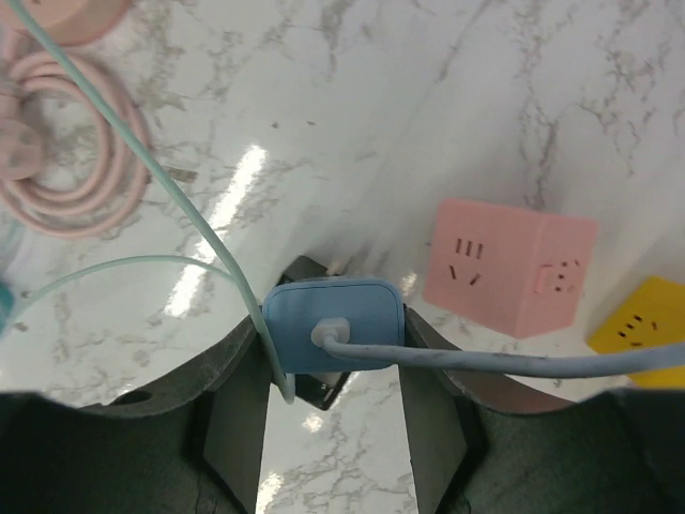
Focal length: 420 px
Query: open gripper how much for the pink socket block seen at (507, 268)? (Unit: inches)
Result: 3.1 in
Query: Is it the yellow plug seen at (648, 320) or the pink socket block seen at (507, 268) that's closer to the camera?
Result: the pink socket block
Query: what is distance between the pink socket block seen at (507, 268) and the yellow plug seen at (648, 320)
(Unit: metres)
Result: 0.111 m
